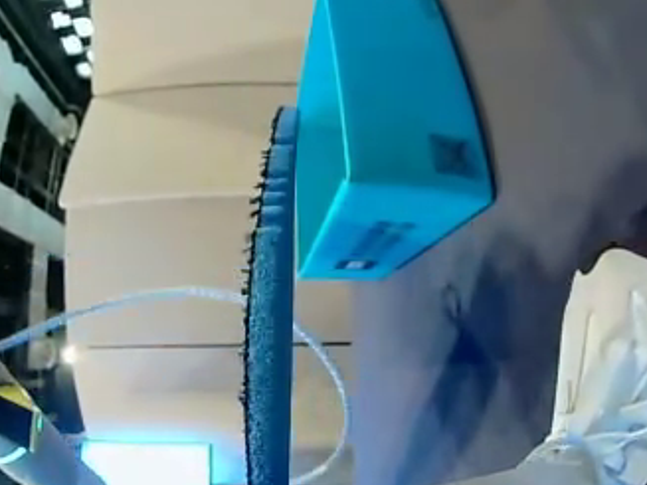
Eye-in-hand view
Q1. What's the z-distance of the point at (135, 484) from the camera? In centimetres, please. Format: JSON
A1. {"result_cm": 149.3}

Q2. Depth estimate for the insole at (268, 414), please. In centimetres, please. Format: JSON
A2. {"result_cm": 7.8}

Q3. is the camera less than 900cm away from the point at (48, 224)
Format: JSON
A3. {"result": true}

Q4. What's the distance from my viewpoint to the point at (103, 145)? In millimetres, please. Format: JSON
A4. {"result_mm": 1830}

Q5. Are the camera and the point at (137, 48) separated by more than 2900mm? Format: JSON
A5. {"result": false}

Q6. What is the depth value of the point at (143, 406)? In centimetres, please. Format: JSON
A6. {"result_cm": 172.6}

